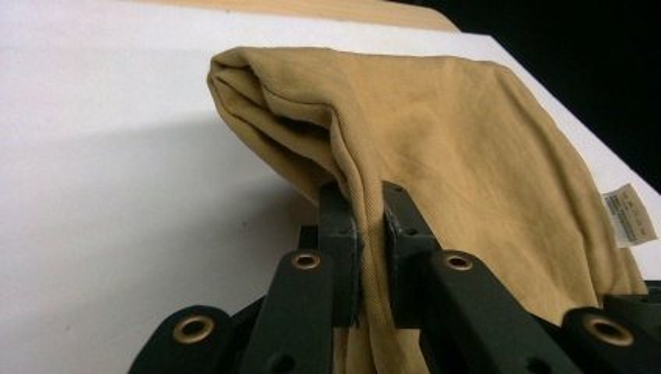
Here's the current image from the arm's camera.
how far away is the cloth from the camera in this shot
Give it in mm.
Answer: about 161 millimeters
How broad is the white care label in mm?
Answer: about 16 millimeters
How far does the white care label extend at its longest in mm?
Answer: about 26 millimeters
